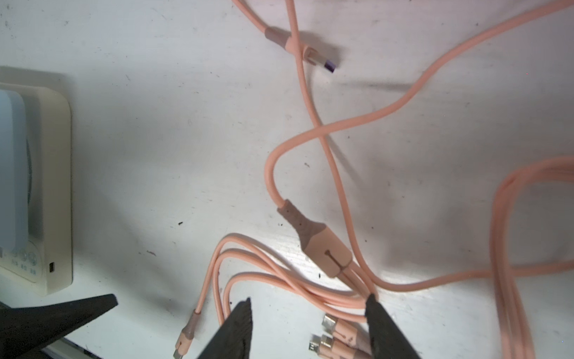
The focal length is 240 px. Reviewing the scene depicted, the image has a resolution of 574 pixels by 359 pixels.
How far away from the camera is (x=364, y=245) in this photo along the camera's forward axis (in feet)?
0.453

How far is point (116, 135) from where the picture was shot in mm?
210

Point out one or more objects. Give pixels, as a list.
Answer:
- three-headed charging cable (326, 249)

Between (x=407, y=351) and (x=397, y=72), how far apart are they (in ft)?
0.383

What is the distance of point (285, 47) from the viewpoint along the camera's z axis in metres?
0.143

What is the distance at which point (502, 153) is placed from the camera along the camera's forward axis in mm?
107

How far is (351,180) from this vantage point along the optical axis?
0.450 feet

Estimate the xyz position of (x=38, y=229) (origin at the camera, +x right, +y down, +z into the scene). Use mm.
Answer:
(-216, 41, 227)

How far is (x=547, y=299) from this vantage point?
105mm

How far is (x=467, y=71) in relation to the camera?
110 millimetres

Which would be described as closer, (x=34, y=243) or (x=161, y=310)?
(x=161, y=310)

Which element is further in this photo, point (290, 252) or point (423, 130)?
point (290, 252)

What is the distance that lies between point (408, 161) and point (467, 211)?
0.038m

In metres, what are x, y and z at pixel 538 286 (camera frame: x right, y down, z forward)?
(0.124, 0.049, 0.106)

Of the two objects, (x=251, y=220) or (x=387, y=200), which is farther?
(x=251, y=220)

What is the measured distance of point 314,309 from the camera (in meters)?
0.155

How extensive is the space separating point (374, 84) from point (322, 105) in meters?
0.030

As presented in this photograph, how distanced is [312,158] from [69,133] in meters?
0.228
